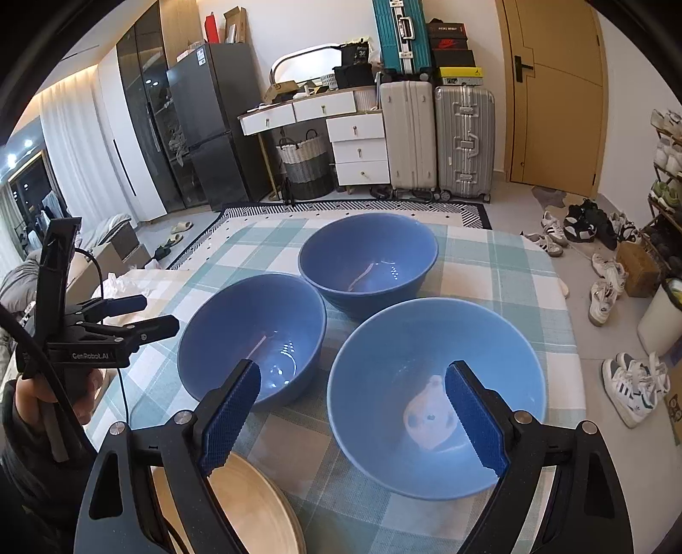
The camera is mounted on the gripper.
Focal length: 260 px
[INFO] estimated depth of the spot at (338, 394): 19.8 centimeters
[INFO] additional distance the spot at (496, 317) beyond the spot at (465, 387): 12.6 centimeters
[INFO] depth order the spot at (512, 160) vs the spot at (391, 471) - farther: the spot at (512, 160)
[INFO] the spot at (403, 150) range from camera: 145.6 centimeters
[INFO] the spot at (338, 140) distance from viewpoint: 151.9 centimeters
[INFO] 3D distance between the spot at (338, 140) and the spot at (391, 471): 178.5 centimeters
